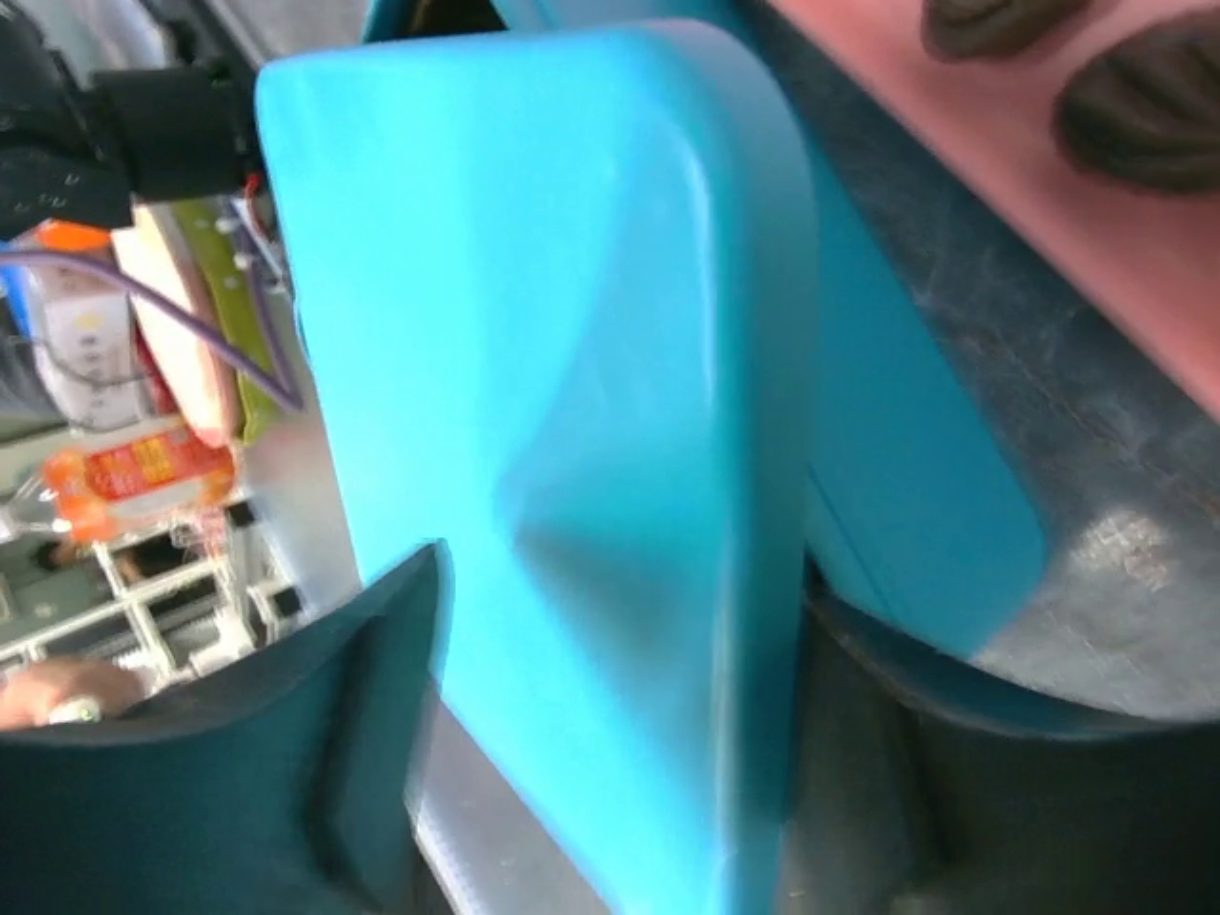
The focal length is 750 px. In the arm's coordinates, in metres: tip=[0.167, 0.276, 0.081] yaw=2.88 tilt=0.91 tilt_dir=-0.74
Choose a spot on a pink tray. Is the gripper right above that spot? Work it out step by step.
Pink tray: pixel (1137, 252)
Spot straight below the gripper: (596, 563)
Offset right in the image: about 0.060 m
Offset up in the image: about 0.063 m
Image right, in the arm's axes = (cos(yaw), sin(yaw)) = (cos(2.88), sin(2.88)) = (-0.966, 0.259)
Image up, in the arm's axes = (-sin(yaw), cos(yaw)) = (-0.259, -0.966)
Move = offset right * image right + offset up * image up = 0.060 * (-0.966, 0.259) + 0.063 * (-0.259, -0.966) = (-0.074, -0.045) m
Target = tip + move = (0.167, 0.276) + (-0.074, -0.045) = (0.093, 0.231) m
Distance to move = sqrt((-0.074)^2 + (-0.045)^2) = 0.087 m
Lined up (within 0.02 m)? 0.087 >= 0.02, so no
